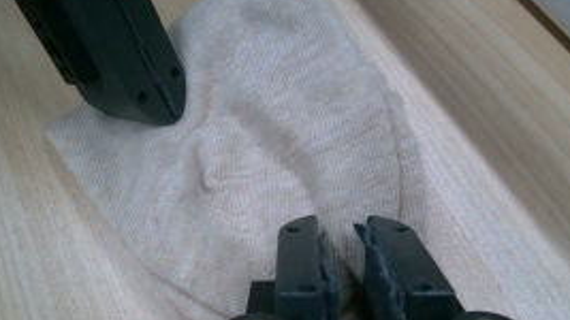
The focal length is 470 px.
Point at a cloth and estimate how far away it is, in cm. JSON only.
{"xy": [289, 146], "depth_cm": 10.6}
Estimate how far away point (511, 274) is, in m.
0.119
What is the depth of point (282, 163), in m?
0.107
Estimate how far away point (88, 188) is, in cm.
13.0
